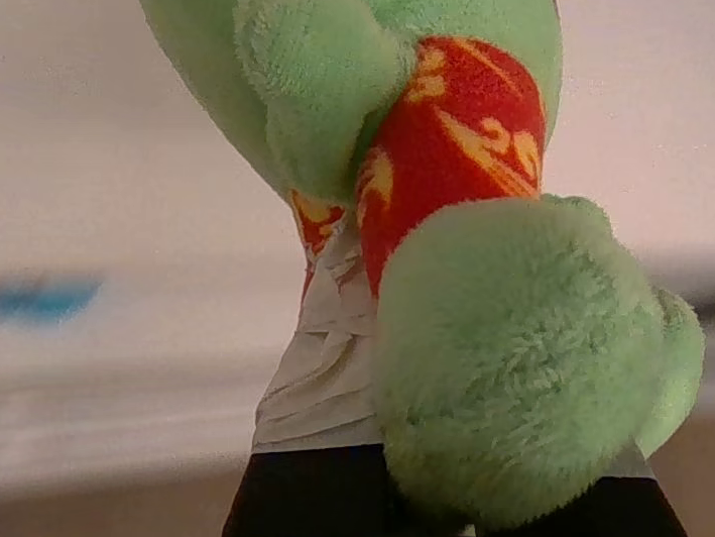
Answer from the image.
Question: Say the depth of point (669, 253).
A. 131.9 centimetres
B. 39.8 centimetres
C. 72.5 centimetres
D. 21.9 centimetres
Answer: B. 39.8 centimetres

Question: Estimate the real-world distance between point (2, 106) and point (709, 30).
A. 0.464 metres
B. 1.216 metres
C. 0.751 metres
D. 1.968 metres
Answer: A. 0.464 metres

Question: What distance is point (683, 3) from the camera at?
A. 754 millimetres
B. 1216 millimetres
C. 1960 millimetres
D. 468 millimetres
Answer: D. 468 millimetres

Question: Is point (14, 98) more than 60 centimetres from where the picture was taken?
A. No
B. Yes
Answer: A. No

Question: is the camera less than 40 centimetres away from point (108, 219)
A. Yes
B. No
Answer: A. Yes

